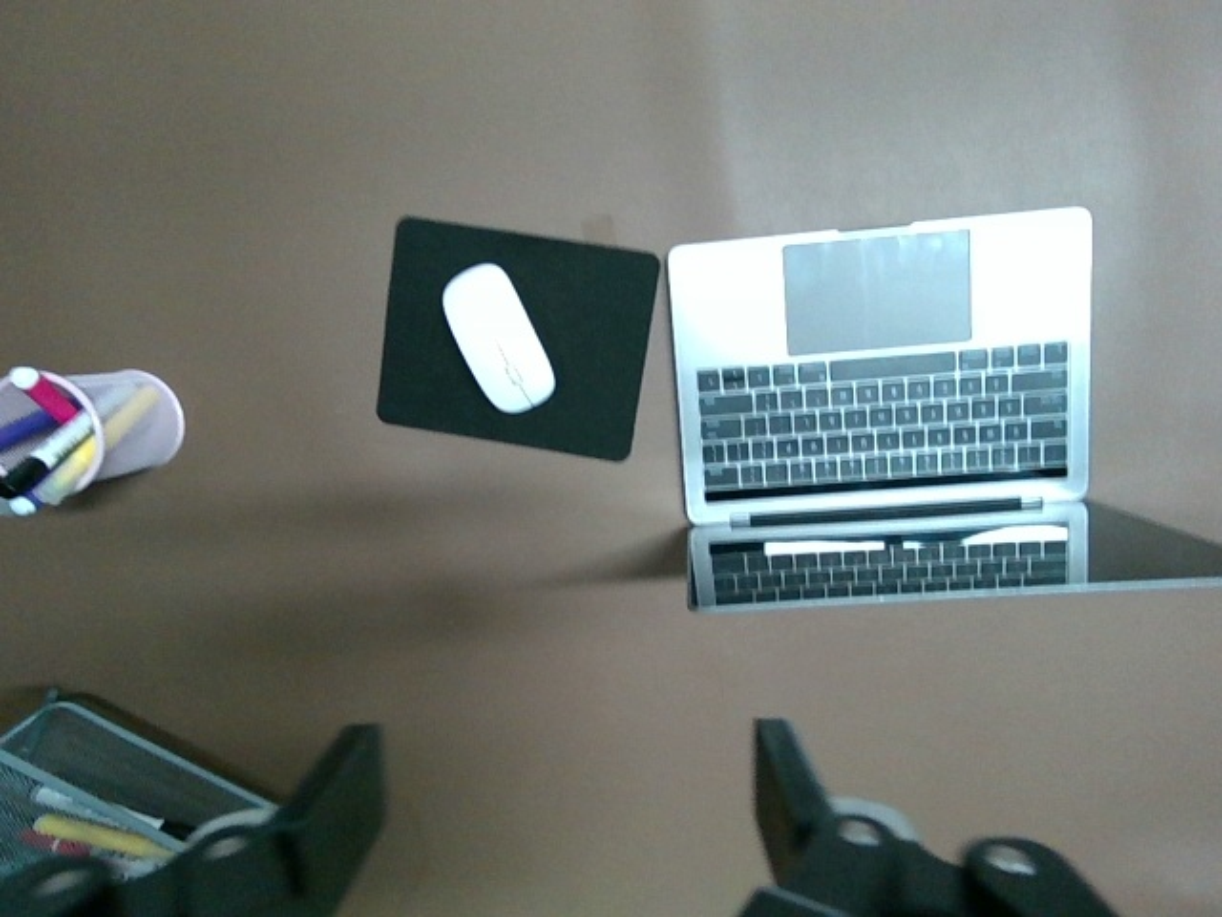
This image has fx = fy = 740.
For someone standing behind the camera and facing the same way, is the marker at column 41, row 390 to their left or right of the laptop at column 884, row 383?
Left.
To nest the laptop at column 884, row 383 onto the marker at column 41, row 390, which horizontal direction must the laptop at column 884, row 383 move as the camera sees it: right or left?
Left.
